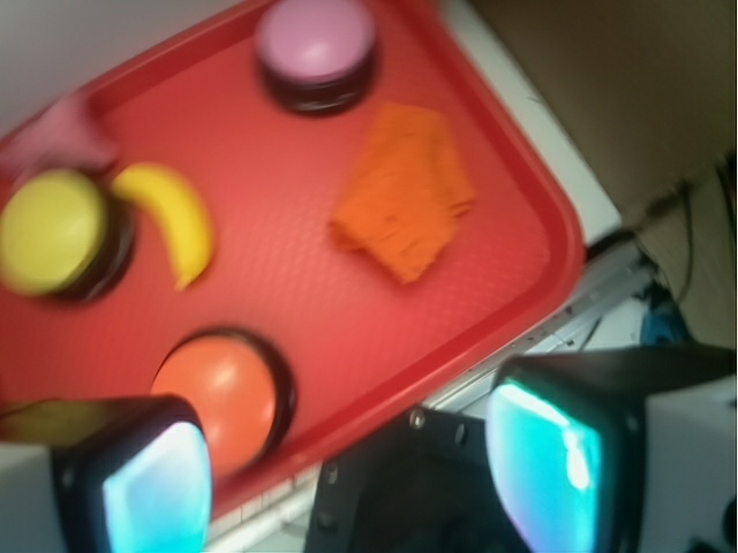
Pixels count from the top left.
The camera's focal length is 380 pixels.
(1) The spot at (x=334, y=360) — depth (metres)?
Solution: Around 0.242 metres.
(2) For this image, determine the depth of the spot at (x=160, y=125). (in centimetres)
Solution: Depth: 26.5 centimetres.
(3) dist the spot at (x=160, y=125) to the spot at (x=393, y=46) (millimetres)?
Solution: That's roughly 181 millimetres.
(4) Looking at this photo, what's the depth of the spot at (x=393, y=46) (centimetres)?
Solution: 27.9 centimetres, roughly.
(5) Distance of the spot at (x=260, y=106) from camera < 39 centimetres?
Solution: Yep
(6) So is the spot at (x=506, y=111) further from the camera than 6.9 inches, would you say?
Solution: Yep
